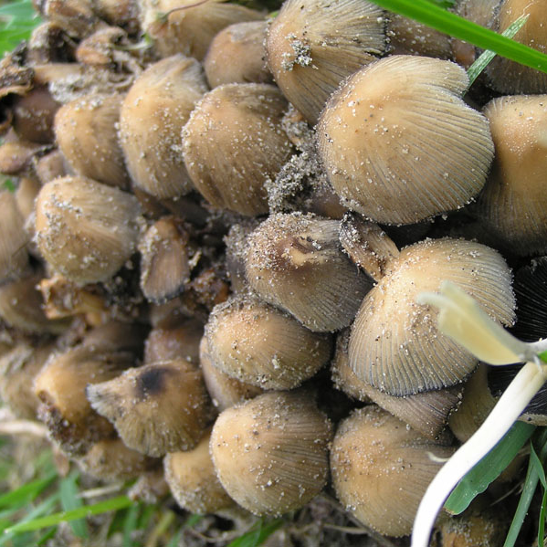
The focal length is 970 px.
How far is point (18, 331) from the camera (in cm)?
23.3
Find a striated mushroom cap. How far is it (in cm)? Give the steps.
Location: (404, 141)
Edge pixels: (320, 119), (489, 163)
Size in the image = √((489 − 320)² + (163 − 119)²) = 175 px
Real size ≈ 2.7 cm
Distance from the camera = focal length × real size / size in the image = 970 × 2.7 / 175 = 15.0 cm
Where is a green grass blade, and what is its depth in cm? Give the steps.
Location: (73, 514)
Edge pixels: (6, 531), (131, 500)
Size in the image = √((131 − 6)² + (531 − 500)²) = 129 px
Real size ≈ 2.8 cm
Distance from the camera = focal length × real size / size in the image = 970 × 2.8 / 129 = 21.1 cm
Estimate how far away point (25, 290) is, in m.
0.22
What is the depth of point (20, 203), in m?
0.22
